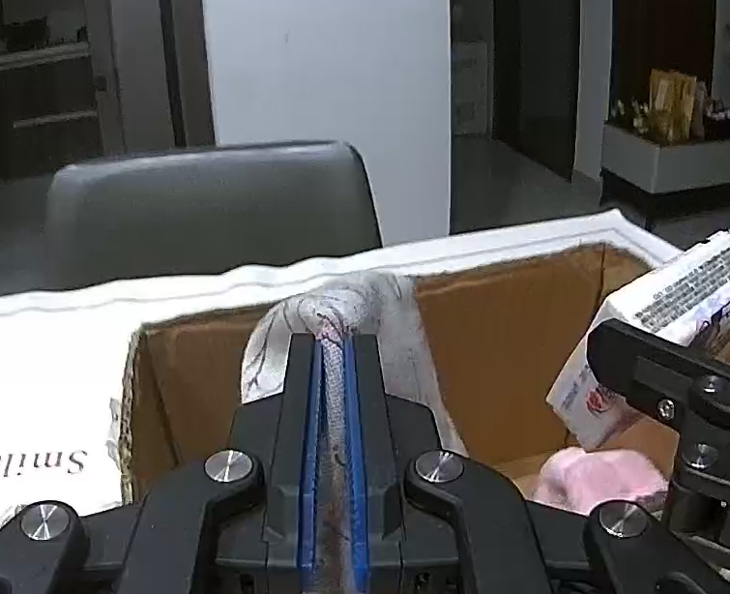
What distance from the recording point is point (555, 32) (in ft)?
8.94

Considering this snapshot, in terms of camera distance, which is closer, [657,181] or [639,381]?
[639,381]

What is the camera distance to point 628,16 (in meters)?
2.19

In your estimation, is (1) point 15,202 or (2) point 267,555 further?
(1) point 15,202

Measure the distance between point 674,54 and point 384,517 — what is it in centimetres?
288.0

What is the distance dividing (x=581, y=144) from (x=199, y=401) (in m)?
2.80

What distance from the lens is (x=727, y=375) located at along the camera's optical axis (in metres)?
0.11

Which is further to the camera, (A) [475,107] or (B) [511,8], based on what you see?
(A) [475,107]

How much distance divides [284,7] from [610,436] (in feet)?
4.17

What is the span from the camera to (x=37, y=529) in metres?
0.07

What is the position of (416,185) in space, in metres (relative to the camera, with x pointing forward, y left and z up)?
(1.508, -0.133, 0.285)

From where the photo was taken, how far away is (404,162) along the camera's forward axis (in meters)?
1.47

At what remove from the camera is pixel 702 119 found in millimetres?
2193

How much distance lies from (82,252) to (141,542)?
592 mm

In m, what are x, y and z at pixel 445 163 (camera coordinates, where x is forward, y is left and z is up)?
(1.499, -0.209, 0.341)

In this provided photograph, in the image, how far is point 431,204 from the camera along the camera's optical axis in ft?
5.07

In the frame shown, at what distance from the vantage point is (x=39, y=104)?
108.99 inches

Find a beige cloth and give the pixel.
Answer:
(338, 317)
